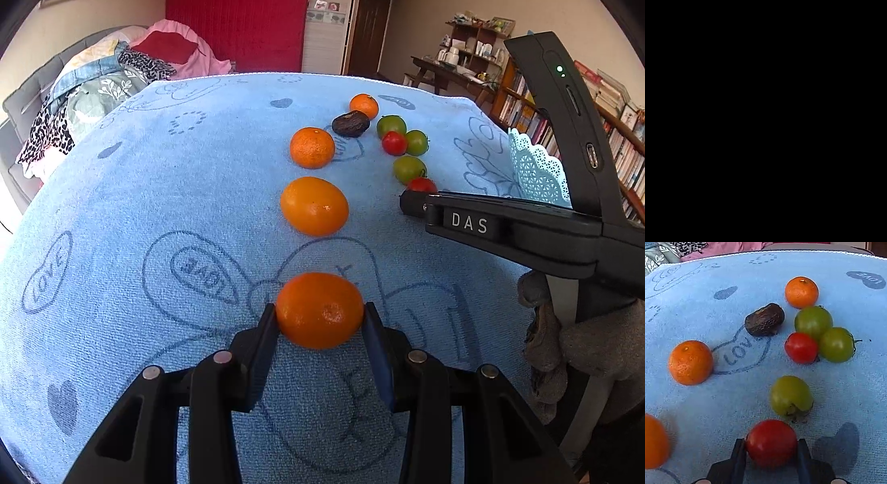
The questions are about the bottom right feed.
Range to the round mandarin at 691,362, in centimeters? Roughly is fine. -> 16 centimeters.
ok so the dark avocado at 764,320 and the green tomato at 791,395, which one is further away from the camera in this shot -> The dark avocado.
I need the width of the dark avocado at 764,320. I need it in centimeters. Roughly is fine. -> 4 centimeters.
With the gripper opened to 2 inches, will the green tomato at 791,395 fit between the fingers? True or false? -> True.
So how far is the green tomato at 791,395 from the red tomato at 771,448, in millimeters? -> 37 millimeters.
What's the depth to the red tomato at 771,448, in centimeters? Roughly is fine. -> 11 centimeters.
